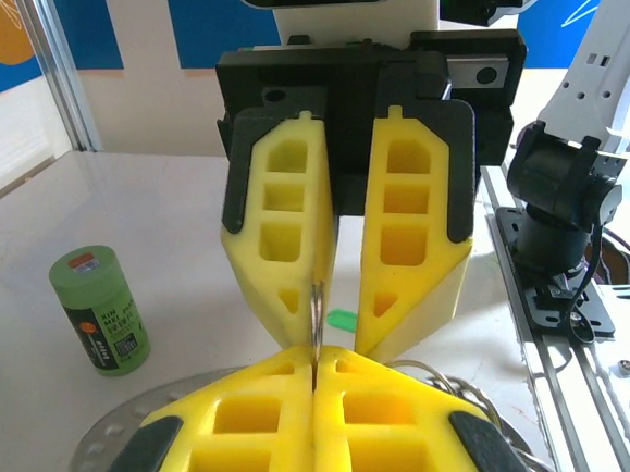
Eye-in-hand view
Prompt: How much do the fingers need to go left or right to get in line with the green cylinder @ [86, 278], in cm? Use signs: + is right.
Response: -16.9

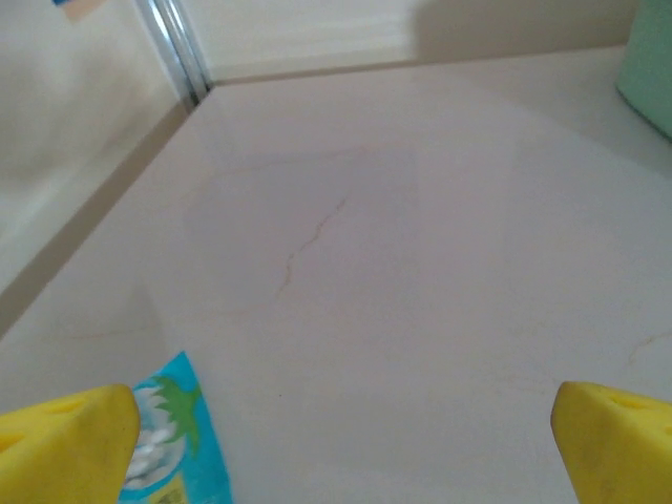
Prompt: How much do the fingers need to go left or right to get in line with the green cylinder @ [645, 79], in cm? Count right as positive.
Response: 21.5

